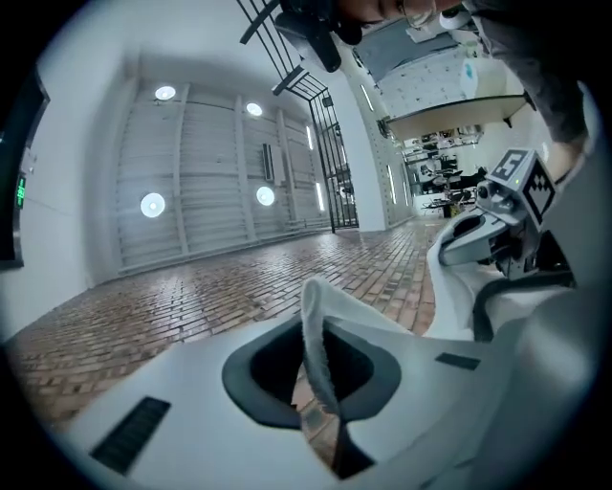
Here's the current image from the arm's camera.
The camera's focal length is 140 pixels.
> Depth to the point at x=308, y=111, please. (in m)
5.34 m
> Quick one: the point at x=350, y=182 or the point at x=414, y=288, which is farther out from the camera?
the point at x=350, y=182
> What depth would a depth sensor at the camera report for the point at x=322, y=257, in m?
1.44 m
